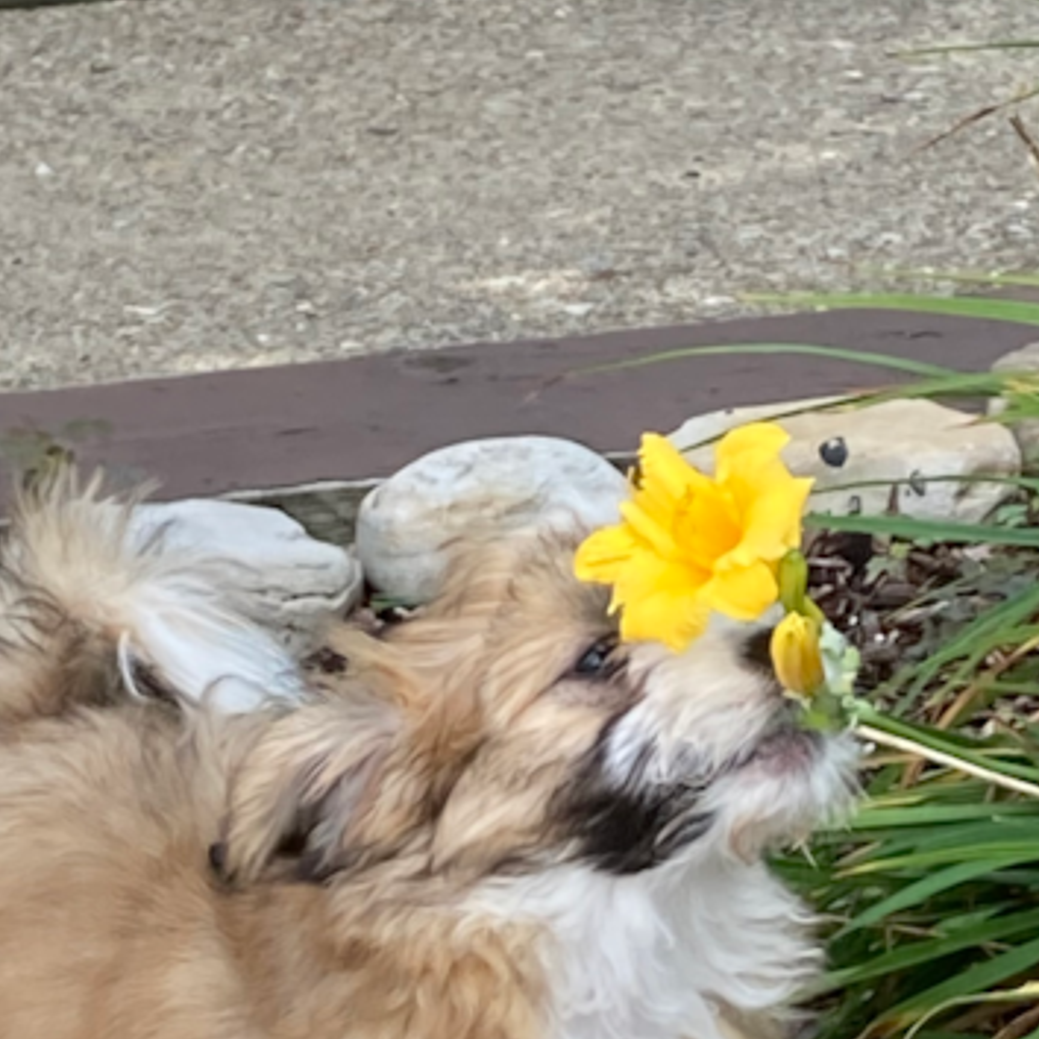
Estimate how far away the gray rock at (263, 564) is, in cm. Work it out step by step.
Edges: (146, 504), (325, 632)
Physical span ≈ 30.8 cm
Apparent span = √((325 - 146)² + (632 - 504)²) = 220 px
Focal length ≈ 3180 px
Depth = focal length · physical span / apparent span = 3180 · 30.8 / 220 = 445.2 cm
